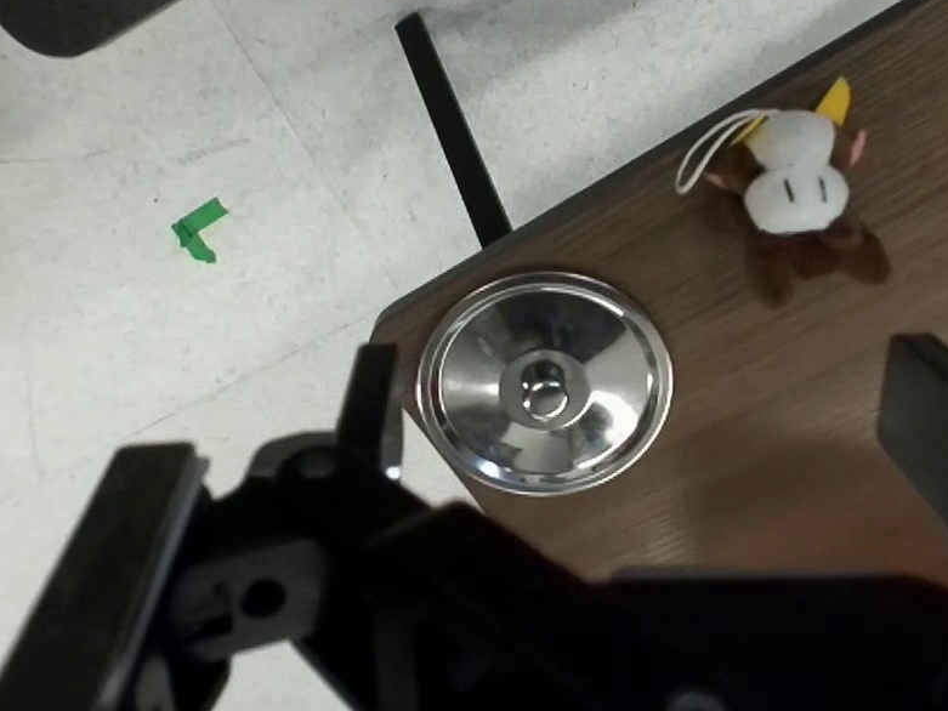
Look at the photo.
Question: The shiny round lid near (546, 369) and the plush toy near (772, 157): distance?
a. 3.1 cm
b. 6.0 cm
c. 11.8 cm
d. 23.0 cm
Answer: c. 11.8 cm

